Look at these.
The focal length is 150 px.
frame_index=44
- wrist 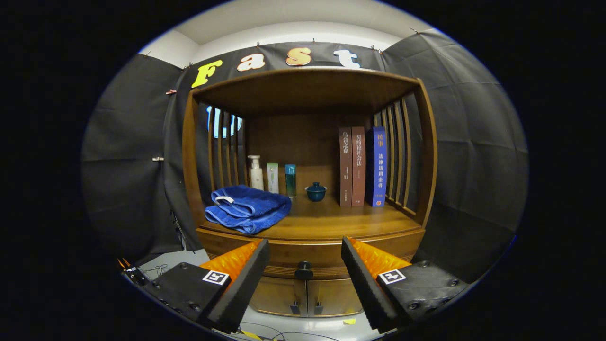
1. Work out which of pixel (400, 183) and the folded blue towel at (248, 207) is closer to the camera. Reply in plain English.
Out of pixel (400, 183) and the folded blue towel at (248, 207), closest to the camera is the folded blue towel at (248, 207).
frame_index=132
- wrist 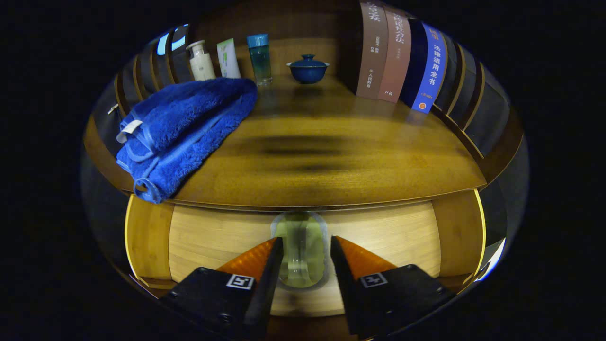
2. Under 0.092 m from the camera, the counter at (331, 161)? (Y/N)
N.
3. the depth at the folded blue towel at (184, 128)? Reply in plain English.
The folded blue towel at (184, 128) has a depth from the camera of 0.099 m.
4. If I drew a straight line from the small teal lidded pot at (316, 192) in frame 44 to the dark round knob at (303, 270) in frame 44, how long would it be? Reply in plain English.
A straight line from the small teal lidded pot at (316, 192) in frame 44 to the dark round knob at (303, 270) in frame 44 would be 0.293 m long.
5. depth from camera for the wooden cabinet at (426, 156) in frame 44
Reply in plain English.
From the lens, the wooden cabinet at (426, 156) in frame 44 is about 0.256 m away.
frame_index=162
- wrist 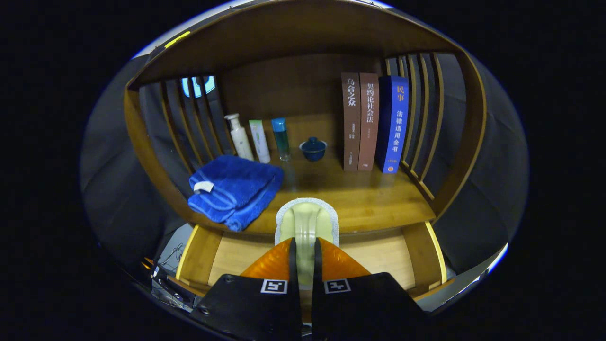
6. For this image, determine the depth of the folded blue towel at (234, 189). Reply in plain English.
The distance from the camera to the folded blue towel at (234, 189) is 0.263 m.
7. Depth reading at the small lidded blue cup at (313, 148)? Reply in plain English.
From the lens, the small lidded blue cup at (313, 148) is about 0.398 m away.
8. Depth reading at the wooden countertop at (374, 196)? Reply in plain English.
Along the camera's viewing axis, the wooden countertop at (374, 196) is 0.295 m out.
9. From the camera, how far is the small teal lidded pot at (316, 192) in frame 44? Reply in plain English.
Seen from the camera, the small teal lidded pot at (316, 192) in frame 44 lies at a depth of 0.491 m.
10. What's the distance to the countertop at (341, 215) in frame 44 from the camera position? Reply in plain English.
The scene depth at the countertop at (341, 215) in frame 44 is 0.391 m.
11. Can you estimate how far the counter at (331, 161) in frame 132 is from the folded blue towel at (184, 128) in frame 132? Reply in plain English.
distance from the folded blue towel at (184, 128) in frame 132 to the counter at (331, 161) in frame 132 is roughly 0.136 m
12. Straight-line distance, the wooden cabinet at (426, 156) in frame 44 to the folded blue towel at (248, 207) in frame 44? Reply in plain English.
Going straight from the wooden cabinet at (426, 156) in frame 44 to the folded blue towel at (248, 207) in frame 44 covers 0.412 m.
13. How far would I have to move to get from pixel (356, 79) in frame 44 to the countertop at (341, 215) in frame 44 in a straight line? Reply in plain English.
Taking depth into account, pixel (356, 79) in frame 44 and the countertop at (341, 215) in frame 44 are 0.387 m apart.
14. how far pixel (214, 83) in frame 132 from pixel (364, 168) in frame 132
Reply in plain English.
As the crow flies, pixel (214, 83) in frame 132 to pixel (364, 168) in frame 132 is 0.186 m.
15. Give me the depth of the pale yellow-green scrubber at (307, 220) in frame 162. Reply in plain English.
The depth of the pale yellow-green scrubber at (307, 220) in frame 162 is 0.147 m.
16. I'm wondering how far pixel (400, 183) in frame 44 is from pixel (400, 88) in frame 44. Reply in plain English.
The direct distance between pixel (400, 88) in frame 44 and pixel (400, 183) in frame 44 works out to 0.306 m.
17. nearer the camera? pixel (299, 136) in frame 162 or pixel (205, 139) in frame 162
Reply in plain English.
Weighing pixel (299, 136) in frame 162 against pixel (205, 139) in frame 162 for camera distance, the nearer is pixel (205, 139) in frame 162.
